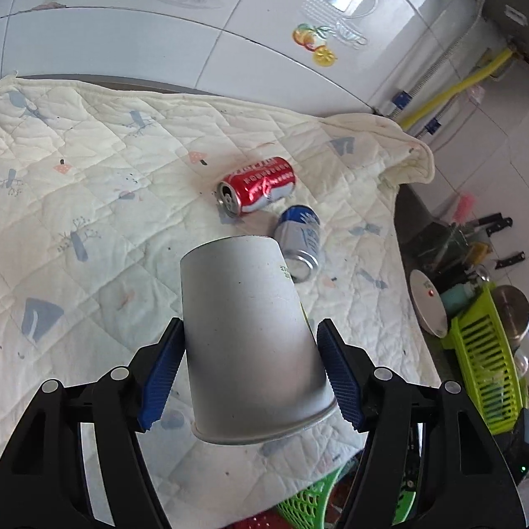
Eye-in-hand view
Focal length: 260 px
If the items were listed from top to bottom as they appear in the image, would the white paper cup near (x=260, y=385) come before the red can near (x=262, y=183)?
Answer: No.
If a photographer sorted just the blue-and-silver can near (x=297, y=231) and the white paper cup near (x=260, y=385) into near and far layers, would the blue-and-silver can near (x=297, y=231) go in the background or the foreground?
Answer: The background.
